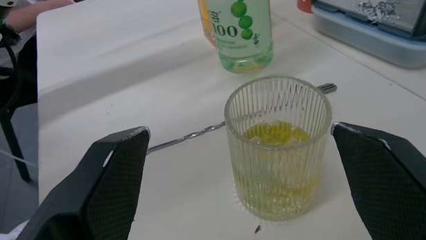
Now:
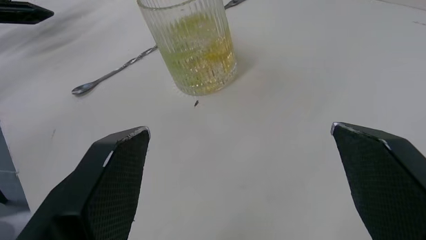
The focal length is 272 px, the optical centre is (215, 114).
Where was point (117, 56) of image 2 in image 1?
[177, 121]
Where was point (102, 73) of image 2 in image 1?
[157, 139]
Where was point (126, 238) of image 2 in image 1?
on the gripper
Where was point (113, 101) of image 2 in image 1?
[162, 185]
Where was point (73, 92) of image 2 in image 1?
hidden
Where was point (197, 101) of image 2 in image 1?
[259, 227]
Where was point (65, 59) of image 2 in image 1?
[121, 104]
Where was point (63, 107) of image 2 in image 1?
hidden
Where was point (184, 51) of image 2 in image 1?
[264, 180]
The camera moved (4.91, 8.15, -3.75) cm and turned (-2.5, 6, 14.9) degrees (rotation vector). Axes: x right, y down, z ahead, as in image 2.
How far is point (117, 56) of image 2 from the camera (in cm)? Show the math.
Match in image 1: (177, 121)
Lens distortion: small
Corrected for the turn = (177, 121) rotated by (2.5, -6, -14.9) degrees = (149, 123)
Disparity in y = 123 - 56 = 67 px
Pixels from centre = 123 - 114 = 9 px
Depth = (focal length × move down - pixels from centre × move ahead) / disparity = (272 × 8.15 - 9 × (-3.75)) / 67 = (2216.8 - (-33.75)) / 67 = 2250.55 / 67 = 33.6 cm
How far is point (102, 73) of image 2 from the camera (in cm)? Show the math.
Match in image 1: (157, 139)
Lens distortion: small
Corrected for the turn = (157, 139) rotated by (2.5, -6, -14.9) degrees = (134, 146)
Disparity in y = 146 - 73 = 73 px
Pixels from centre = 146 - 114 = 32 px
Depth = (focal length × move down - pixels from centre × move ahead) / disparity = (272 × 8.15 - 32 × (-3.75)) / 73 = (2216.8 - (-120)) / 73 = 2336.8 / 73 = 32.0 cm
